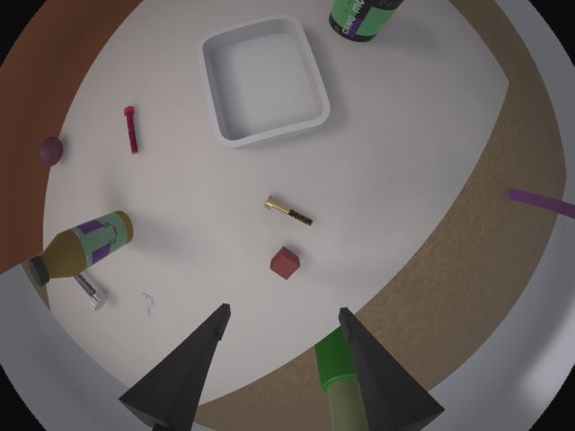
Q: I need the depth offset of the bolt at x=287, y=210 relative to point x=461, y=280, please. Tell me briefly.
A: About -110.6 cm.
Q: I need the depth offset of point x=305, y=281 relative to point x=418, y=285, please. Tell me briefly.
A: About -104.4 cm.
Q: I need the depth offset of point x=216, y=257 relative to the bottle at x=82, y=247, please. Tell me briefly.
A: About 10.9 cm.
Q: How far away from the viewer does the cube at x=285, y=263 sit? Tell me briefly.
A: The cube at x=285, y=263 sits about 22.0 cm away.
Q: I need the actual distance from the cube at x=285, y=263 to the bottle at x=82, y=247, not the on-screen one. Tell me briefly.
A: roughly 23.8 cm
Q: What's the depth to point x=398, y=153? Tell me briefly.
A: About 21.6 cm.
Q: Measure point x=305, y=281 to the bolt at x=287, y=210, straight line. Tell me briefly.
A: Close to 10.2 cm.
